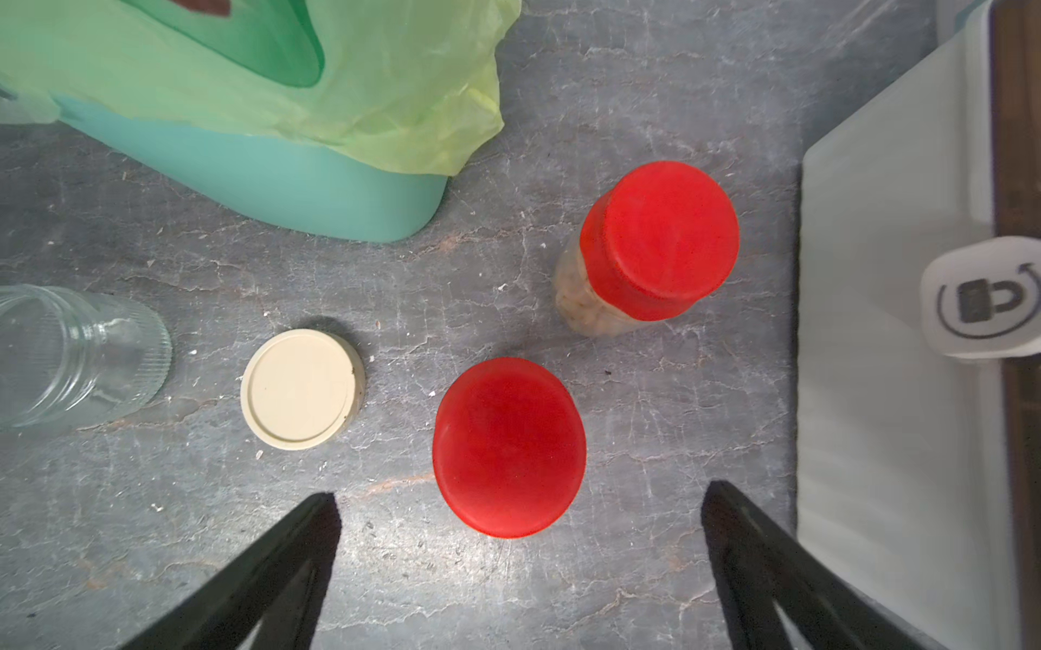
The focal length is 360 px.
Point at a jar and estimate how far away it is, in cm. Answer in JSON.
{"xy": [84, 346], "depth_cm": 21.4}
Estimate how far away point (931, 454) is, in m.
0.184
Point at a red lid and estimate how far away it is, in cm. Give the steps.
Position in the image: (507, 427)
Edges: (432, 447), (585, 447)
Size in the image = 585 - 432 = 153 px
True size ≈ 6.6 cm
Distance = focal length × true size / size in the image = 360 × 6.6 / 153 = 15.5 cm
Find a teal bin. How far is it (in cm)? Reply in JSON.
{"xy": [298, 186], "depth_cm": 18.6}
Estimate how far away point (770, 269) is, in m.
0.308
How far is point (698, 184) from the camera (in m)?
0.177
